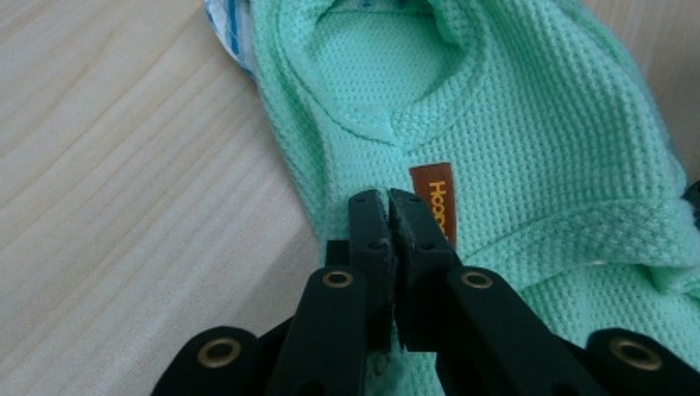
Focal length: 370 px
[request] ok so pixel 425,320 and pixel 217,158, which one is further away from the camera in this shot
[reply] pixel 217,158
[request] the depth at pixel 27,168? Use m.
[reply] 0.116
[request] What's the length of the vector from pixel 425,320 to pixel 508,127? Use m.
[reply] 0.067
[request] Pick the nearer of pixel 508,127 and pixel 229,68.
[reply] pixel 508,127
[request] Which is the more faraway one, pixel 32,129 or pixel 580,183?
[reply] pixel 32,129
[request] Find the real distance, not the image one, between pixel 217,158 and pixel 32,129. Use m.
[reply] 0.061
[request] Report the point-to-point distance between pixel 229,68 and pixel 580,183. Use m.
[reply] 0.123
